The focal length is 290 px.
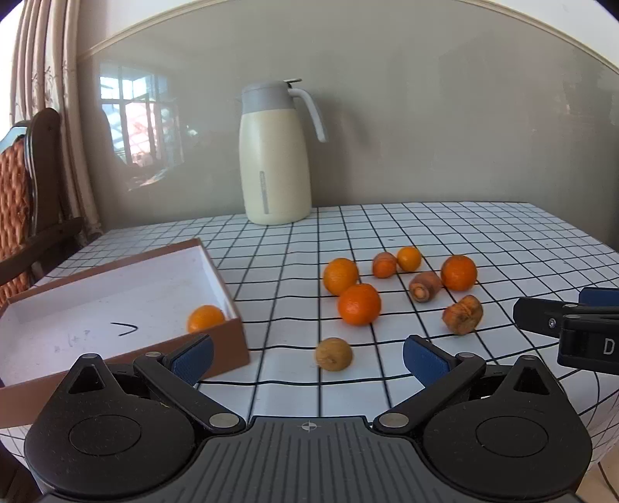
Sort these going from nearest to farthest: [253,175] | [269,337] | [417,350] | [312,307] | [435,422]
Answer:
[435,422] < [417,350] < [269,337] < [312,307] < [253,175]

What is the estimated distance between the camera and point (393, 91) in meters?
0.55

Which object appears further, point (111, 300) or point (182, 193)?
point (182, 193)

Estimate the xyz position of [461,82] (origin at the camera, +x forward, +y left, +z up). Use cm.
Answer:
(51.7, -36.3, 44.2)

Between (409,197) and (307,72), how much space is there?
1.225ft

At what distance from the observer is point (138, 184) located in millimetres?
651

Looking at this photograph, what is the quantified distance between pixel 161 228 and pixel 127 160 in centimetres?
24.2

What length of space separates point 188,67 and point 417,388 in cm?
75.5

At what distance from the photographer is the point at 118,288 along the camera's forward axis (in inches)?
13.14

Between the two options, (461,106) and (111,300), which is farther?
(461,106)

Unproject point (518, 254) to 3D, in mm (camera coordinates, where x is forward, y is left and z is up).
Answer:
(355, -317, 20)

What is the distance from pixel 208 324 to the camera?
9.12 inches

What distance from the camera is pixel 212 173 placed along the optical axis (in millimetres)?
639

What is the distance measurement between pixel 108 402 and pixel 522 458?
0.10 metres

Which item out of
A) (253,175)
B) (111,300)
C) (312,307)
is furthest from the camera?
(253,175)

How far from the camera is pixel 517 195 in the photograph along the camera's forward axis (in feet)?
2.04

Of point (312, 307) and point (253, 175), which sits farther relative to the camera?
point (253, 175)

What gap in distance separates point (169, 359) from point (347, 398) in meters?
0.13

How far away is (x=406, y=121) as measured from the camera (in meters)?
0.57

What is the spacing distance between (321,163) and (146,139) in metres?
0.45

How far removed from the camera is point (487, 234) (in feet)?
1.42

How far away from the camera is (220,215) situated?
68.3 cm

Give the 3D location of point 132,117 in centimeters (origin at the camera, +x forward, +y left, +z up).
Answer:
(57.1, 46.1, 39.2)
